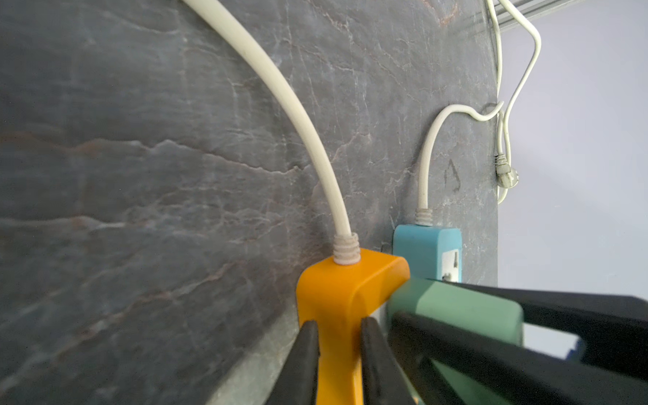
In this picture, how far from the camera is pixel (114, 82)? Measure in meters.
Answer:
Roughly 0.069 meters
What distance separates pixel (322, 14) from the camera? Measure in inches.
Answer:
Roughly 4.8 inches
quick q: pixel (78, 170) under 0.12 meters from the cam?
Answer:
Yes
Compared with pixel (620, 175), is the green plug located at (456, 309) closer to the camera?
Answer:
Yes
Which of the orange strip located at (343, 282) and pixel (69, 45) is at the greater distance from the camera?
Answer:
The orange strip located at (343, 282)
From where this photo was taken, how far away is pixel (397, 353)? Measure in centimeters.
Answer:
Roughly 9.8 centimeters
